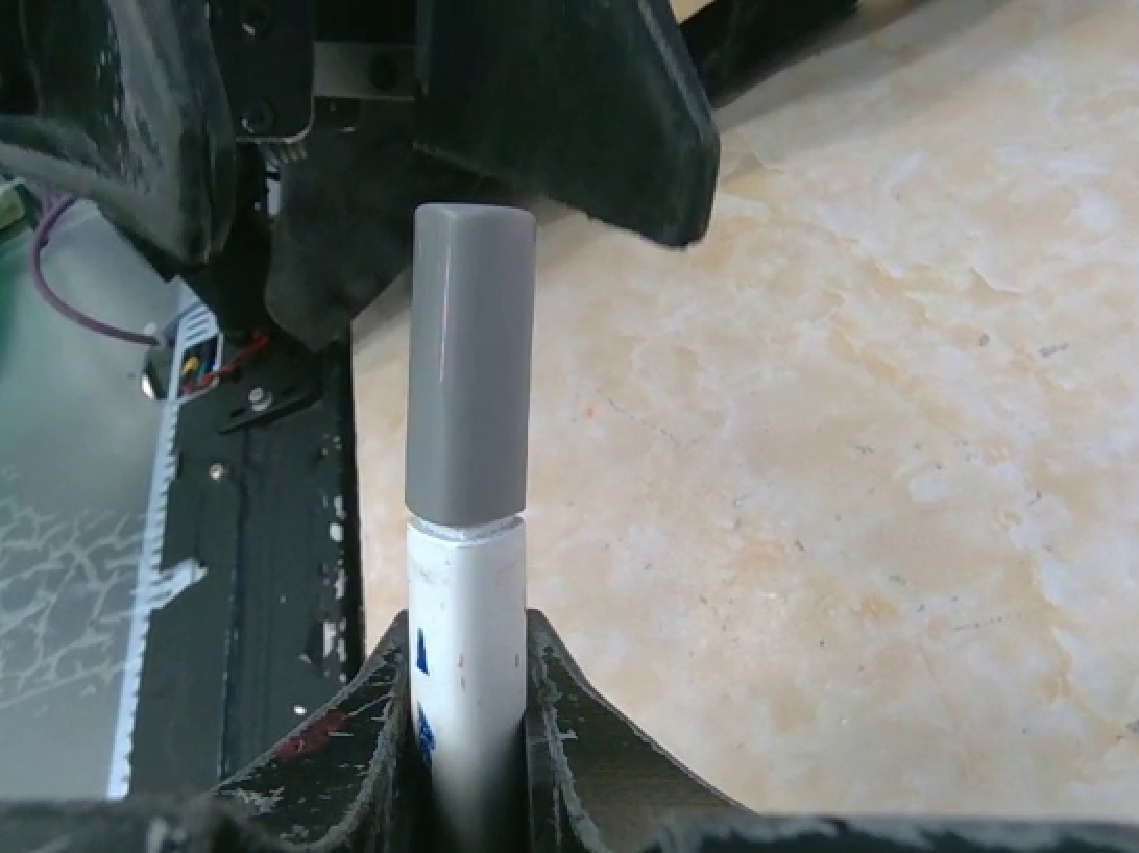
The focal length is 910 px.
Edge to edge, the grey pen cap spans 1.1 cm.
The camera sees the grey pen cap at a depth of 8.1 cm.
The actual length of the grey pen cap is close to 2.9 cm.
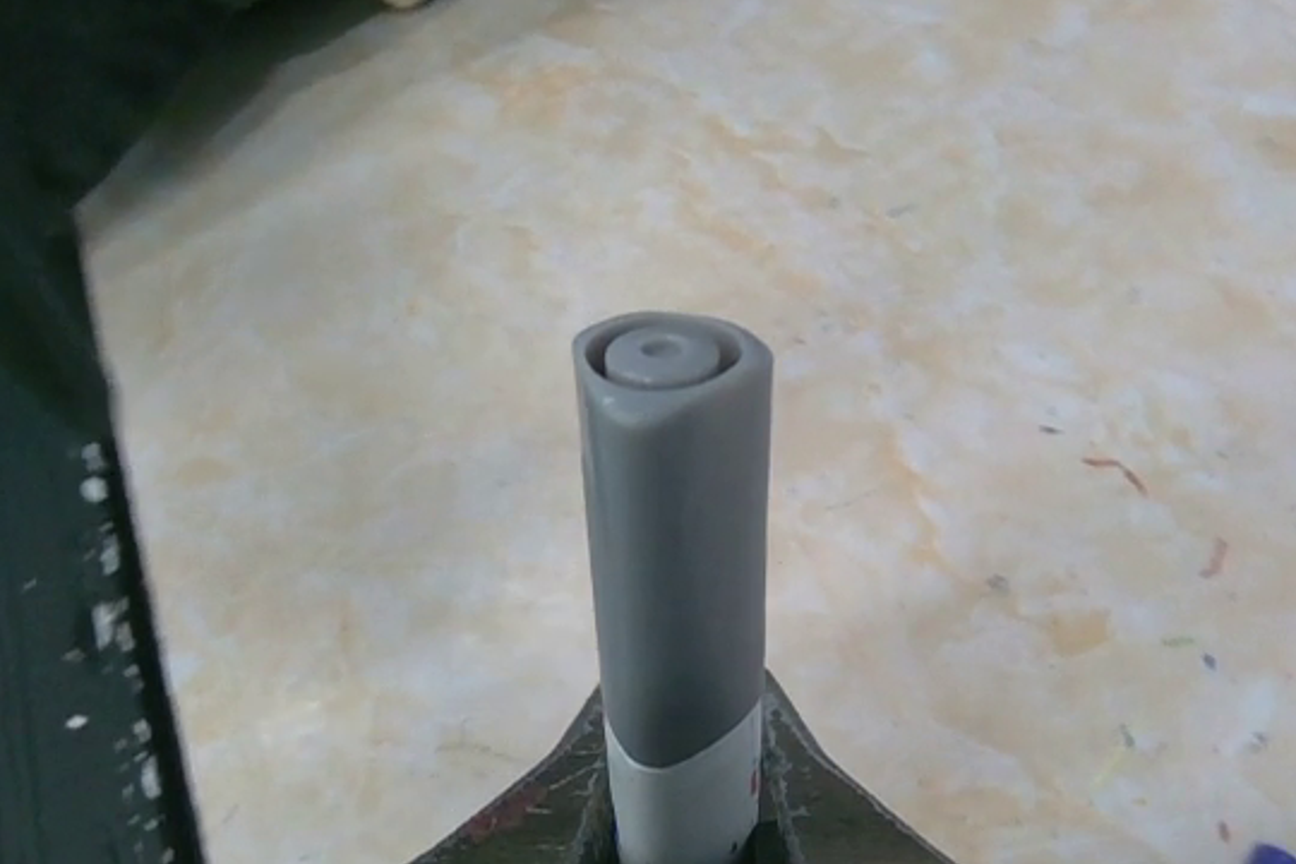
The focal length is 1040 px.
The camera sees the grey pen cap at a depth of 8.5 cm.
